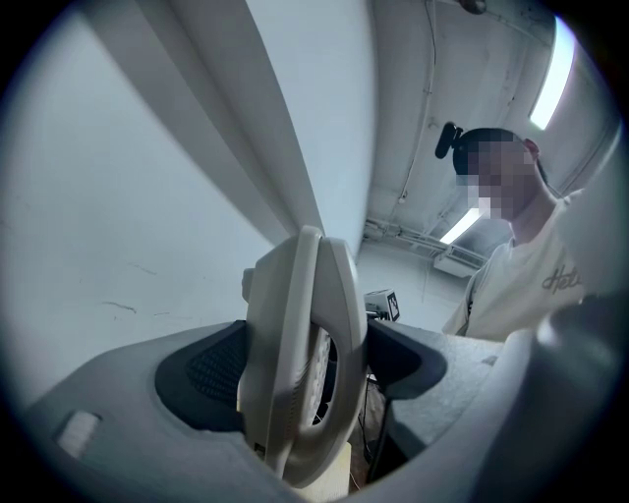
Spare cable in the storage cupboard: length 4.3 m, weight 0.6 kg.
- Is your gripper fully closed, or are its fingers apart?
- Its fingers are apart, with an off-white object between them.
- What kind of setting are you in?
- An indoor room with pale walls
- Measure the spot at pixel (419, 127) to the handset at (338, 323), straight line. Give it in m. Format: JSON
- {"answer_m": 2.164}
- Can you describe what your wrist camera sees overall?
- An off-white object that looks like a telephone with its handset is between your two dark-padded fingers, close to a pale wall. On the right, a person in a light shirt and a dark cap with a device attached stands nearby, their face pixelated. Long bright lights and pipes run along the ceiling above.
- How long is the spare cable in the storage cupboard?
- The spare cable is 4.3 m long.
